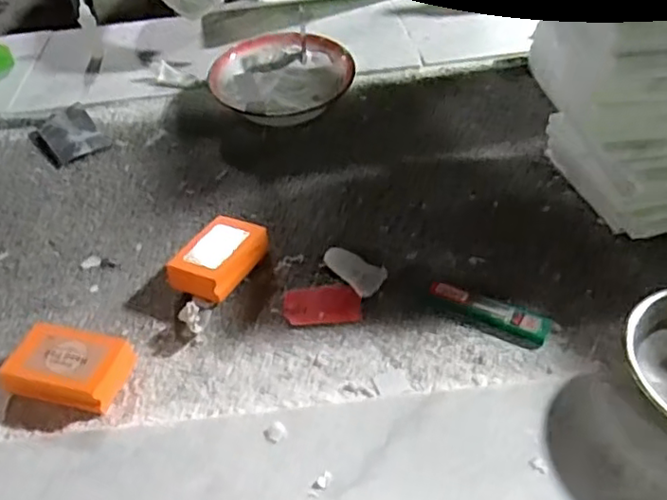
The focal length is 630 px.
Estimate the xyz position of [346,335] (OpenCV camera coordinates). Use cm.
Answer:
(1.1, 7.6, 55.4)

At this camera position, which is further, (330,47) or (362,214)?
(330,47)

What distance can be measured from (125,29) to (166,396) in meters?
0.746

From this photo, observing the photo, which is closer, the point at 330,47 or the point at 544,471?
the point at 544,471

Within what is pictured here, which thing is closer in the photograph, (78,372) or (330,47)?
(78,372)

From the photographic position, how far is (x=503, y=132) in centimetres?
79.5

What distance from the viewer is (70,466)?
0.459 metres

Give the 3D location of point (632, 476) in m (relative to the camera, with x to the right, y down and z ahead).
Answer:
(0.203, 0.155, 0.441)

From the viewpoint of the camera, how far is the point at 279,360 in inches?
21.18

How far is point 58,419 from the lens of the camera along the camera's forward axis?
0.496 m

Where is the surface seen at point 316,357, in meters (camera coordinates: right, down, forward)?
(-0.014, 0.092, 0.537)

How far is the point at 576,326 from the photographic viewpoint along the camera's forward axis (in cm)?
55.0

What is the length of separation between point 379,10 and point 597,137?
1.907ft

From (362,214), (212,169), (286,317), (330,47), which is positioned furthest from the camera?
(330,47)

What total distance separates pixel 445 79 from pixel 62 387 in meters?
0.655

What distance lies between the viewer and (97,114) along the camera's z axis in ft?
2.780

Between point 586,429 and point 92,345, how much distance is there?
393 mm

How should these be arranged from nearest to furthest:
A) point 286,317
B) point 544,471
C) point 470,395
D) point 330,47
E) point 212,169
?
point 544,471 → point 470,395 → point 286,317 → point 212,169 → point 330,47

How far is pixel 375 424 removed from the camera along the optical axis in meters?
0.476

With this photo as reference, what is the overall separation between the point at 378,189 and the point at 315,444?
0.333 metres

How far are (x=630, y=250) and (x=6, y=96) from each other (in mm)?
843

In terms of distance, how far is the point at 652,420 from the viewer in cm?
47.5

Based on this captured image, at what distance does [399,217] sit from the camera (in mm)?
675
